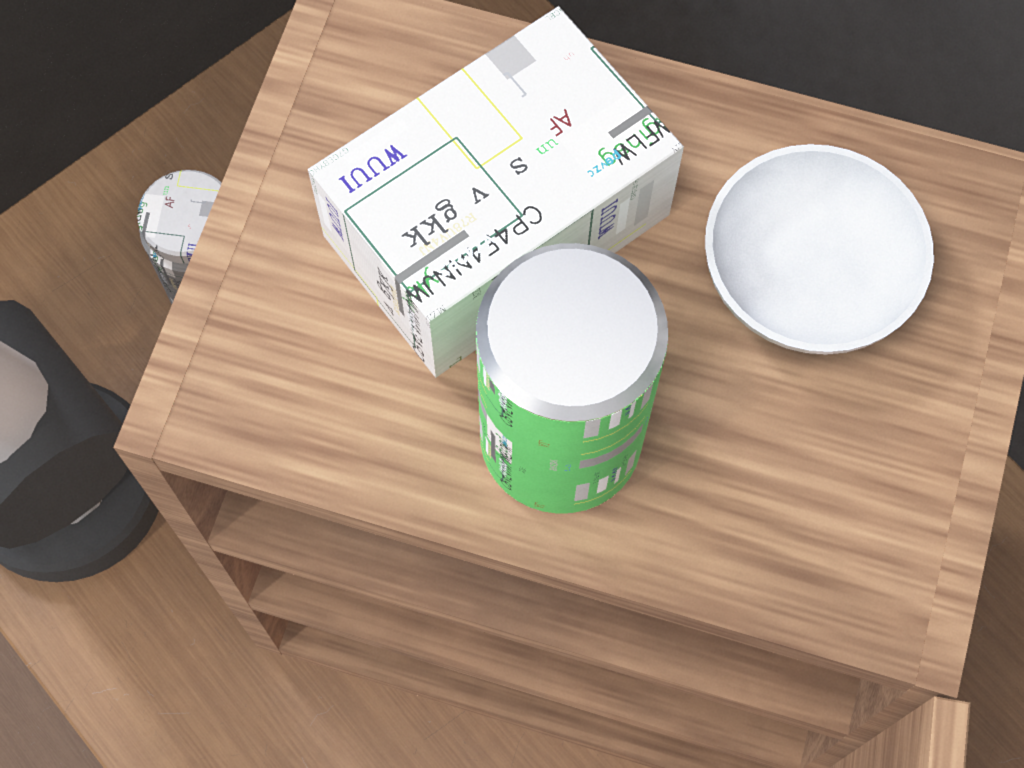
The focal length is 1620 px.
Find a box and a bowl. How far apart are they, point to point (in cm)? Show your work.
Box: pixel (493, 181), depth ≈ 63.9 cm
Bowl: pixel (818, 249), depth ≈ 69.4 cm
Difference across the image ≈ 14.0 cm
Depth difference = 69.4 − 63.9 = 5.5 cm
Total distance = √(difference across the image² + depth difference²) = √(14.0² + 5.5²) = 15.0 cm
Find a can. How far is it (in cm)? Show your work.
Position in the image: (567, 374)
Opposite edges: (478, 378), (659, 378)
Apparent size = 659 − 478 = 181 px
Real size ≈ 6.3 cm
Depth = focal length × real size / apparent size = 1620 × 6.3 / 181 = 56.4 cm
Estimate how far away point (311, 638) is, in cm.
104.1
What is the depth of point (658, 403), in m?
0.673
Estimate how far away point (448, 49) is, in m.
0.732
